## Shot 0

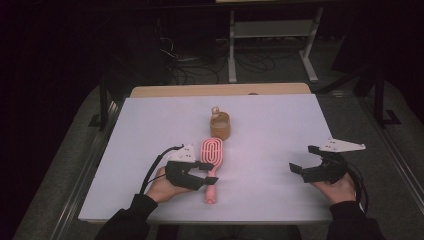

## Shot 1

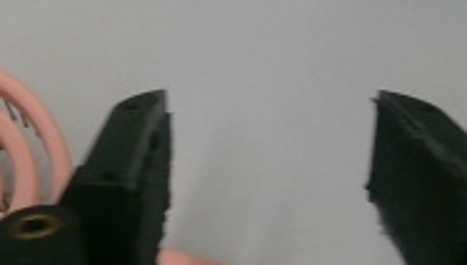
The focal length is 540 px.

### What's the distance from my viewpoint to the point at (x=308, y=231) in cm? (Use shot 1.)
18.8cm

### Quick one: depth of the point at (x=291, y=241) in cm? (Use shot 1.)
18.5cm

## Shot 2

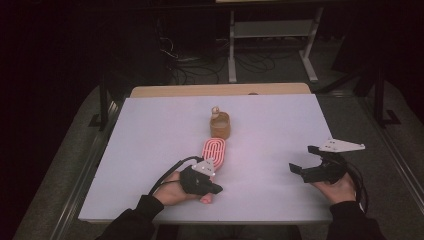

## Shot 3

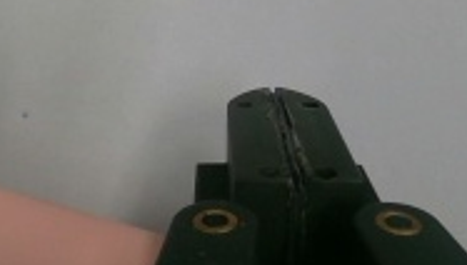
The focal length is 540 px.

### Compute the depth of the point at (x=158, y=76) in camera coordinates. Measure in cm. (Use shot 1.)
21.8cm

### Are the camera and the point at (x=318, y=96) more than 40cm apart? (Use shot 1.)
no

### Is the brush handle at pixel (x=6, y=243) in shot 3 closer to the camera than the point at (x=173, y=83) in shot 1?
yes

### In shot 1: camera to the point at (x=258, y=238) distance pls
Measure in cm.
18.4cm

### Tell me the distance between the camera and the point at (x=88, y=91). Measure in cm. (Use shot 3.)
13.0cm

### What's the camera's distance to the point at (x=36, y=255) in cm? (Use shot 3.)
9.1cm

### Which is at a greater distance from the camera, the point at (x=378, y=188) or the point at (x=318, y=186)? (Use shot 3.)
the point at (x=378, y=188)

